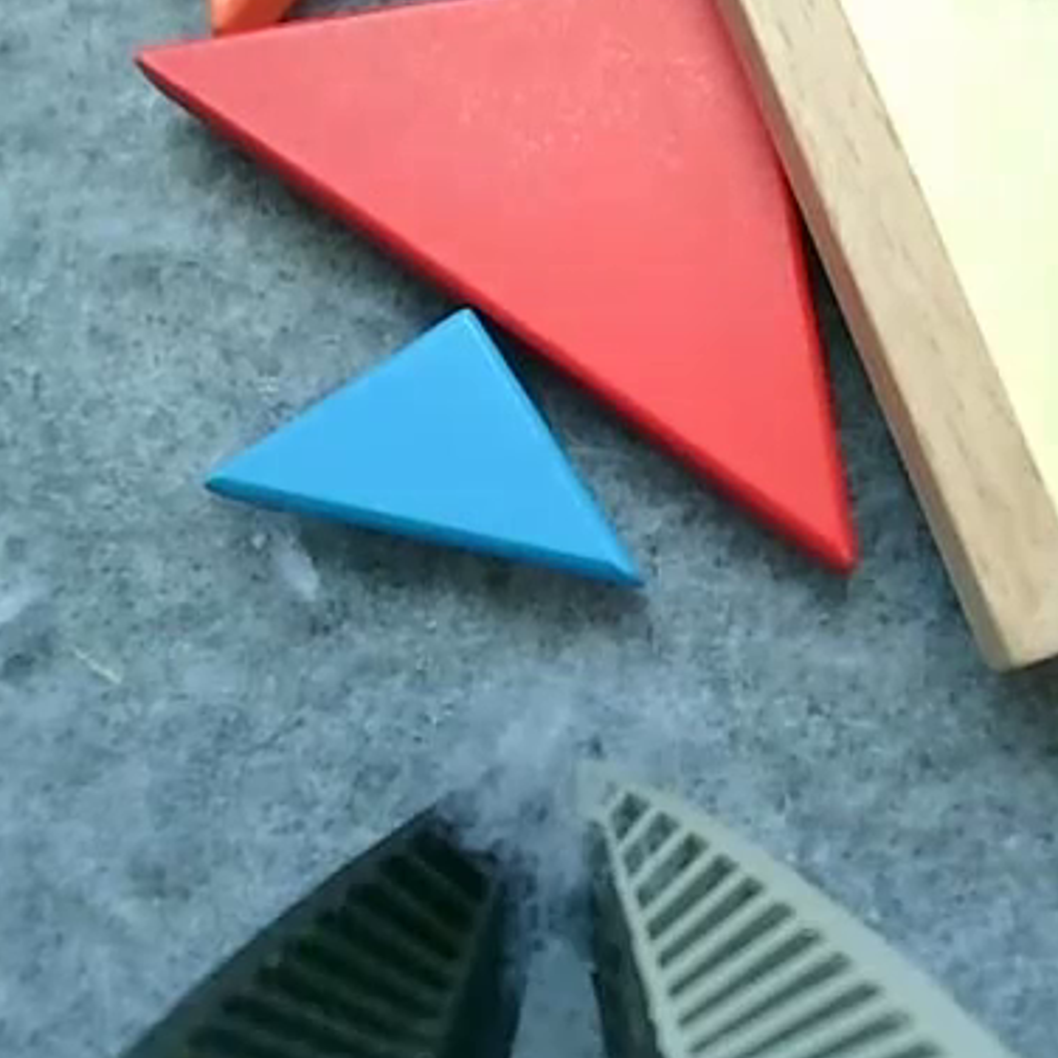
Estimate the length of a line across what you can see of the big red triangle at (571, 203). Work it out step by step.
True size: about 4.1 cm
Endpoints: (489, 319), (713, 5)
Apparent size = sqrt((713 - 489)^2 + (319 - 5)^2) = 386 px
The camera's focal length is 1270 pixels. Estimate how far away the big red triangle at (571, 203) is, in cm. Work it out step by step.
Distance from the camera = focal length * true size / apparent size = 1270 * 4.1 / 386 = 13.5 cm
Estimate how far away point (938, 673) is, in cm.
13.3
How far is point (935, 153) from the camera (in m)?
0.135
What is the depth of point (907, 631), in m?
0.134
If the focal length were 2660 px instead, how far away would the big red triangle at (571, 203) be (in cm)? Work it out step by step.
Distance from the camera = focal length * true size / apparent size = 2660 * 4.1 / 386 = 28.3 cm
